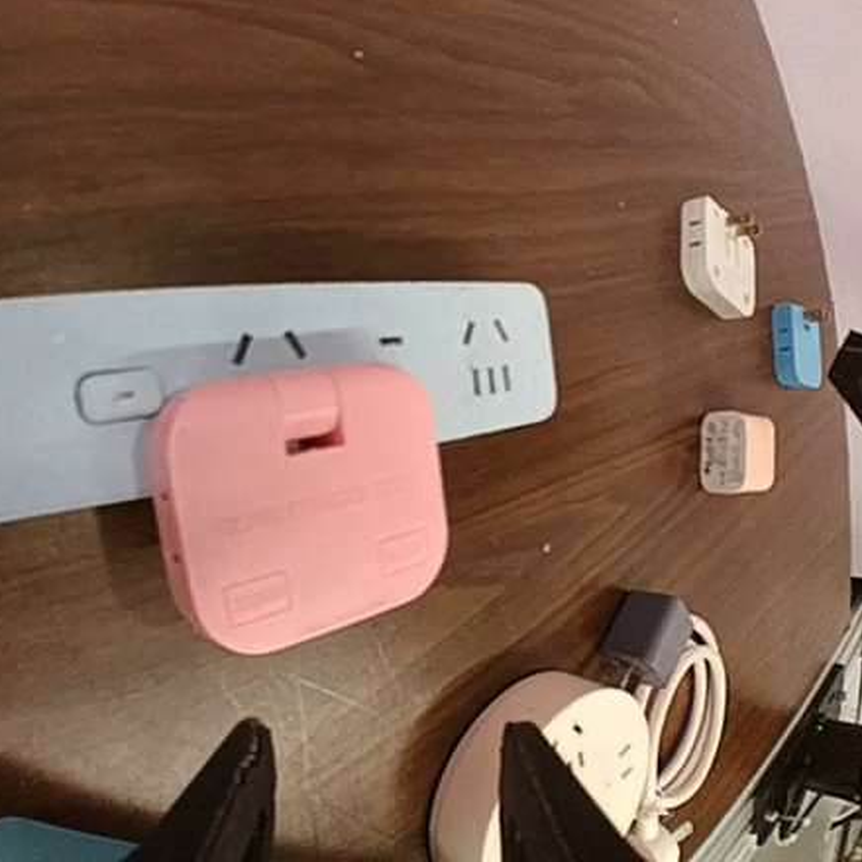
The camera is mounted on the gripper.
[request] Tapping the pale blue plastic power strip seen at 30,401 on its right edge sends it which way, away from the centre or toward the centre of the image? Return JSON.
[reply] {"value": "away from the centre"}
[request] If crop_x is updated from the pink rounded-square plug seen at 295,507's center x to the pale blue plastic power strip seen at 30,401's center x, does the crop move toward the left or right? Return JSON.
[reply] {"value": "left"}
